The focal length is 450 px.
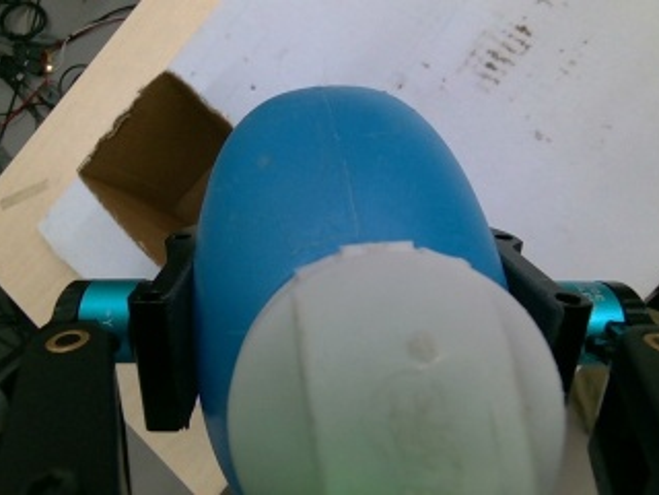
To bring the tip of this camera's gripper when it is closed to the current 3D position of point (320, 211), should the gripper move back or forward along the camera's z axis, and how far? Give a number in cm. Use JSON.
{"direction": "back", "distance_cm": 3.3}

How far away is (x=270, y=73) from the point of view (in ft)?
1.464

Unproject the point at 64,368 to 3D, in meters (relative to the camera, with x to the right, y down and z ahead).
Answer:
(-0.039, 0.018, 0.062)

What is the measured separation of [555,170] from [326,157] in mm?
393

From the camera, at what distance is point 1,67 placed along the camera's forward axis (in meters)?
1.178

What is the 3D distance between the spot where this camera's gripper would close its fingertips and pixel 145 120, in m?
0.257

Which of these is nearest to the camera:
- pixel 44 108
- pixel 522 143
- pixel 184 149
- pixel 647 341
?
pixel 647 341

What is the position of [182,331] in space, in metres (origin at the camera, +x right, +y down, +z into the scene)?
(-0.028, 0.016, 0.084)

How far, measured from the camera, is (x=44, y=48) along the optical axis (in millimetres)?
1176

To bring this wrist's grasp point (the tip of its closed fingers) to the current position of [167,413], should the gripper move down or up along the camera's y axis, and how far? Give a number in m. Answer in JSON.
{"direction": "down", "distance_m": 0.025}

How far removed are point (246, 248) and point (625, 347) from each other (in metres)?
0.064

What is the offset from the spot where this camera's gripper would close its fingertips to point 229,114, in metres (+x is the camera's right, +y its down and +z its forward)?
(-0.104, -0.142, 0.334)

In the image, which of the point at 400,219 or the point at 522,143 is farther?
the point at 522,143

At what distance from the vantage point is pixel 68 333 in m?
0.070

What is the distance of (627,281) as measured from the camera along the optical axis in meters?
0.407

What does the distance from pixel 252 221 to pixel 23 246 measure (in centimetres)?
49.5

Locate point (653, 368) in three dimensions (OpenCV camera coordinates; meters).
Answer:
(0.047, 0.017, 0.068)

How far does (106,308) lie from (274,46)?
426 mm

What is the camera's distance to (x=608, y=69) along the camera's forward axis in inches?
16.61

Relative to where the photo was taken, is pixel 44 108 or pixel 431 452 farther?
pixel 44 108

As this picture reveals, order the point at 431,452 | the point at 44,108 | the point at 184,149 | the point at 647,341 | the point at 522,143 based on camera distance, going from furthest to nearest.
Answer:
the point at 44,108 → the point at 522,143 → the point at 184,149 → the point at 647,341 → the point at 431,452

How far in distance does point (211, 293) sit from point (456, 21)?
443 mm

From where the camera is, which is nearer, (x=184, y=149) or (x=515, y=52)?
(x=184, y=149)

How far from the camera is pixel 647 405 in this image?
0.209 feet

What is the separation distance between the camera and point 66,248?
45.4 cm

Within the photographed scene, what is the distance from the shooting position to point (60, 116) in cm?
46.6

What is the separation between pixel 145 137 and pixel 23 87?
117.3 cm
